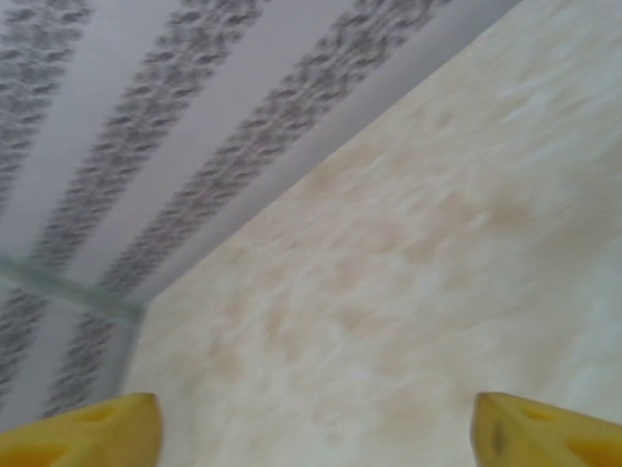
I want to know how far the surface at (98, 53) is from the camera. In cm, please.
Around 51.4 cm.
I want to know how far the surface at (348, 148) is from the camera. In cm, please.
Around 54.2 cm.
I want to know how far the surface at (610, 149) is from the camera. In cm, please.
Around 27.4 cm.
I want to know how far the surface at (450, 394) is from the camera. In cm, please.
Around 28.2 cm.
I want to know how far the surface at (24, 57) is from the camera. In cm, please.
Around 52.2 cm.
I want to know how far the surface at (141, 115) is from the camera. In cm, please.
Around 57.7 cm.
